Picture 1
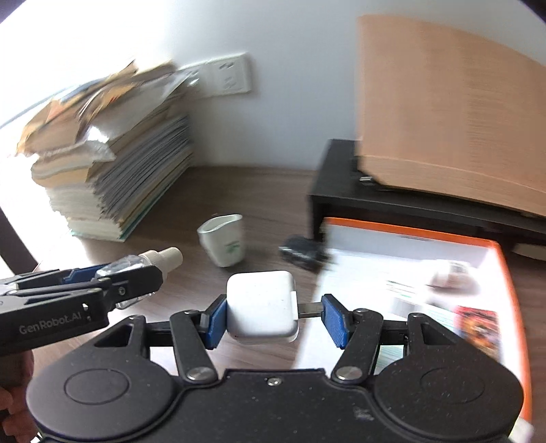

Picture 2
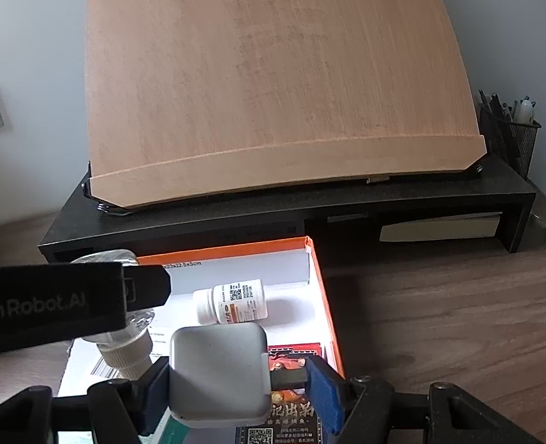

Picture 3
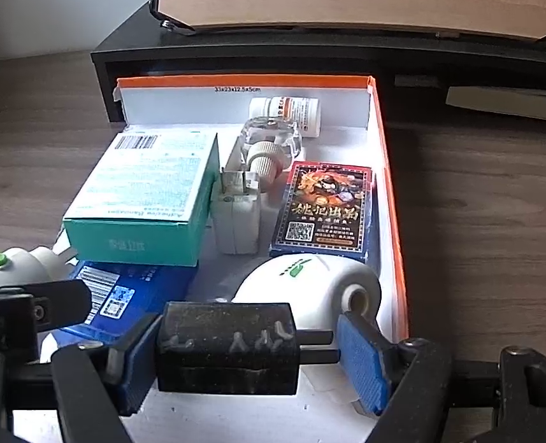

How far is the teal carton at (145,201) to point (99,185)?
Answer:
1.3 inches
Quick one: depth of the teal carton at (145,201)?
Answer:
9.3 inches
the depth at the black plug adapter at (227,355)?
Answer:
4.9 inches
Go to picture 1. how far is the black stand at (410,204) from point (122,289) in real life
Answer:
11.1 inches
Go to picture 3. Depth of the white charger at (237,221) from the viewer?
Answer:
10.9 inches
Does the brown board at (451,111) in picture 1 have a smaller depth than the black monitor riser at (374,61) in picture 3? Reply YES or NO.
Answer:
YES
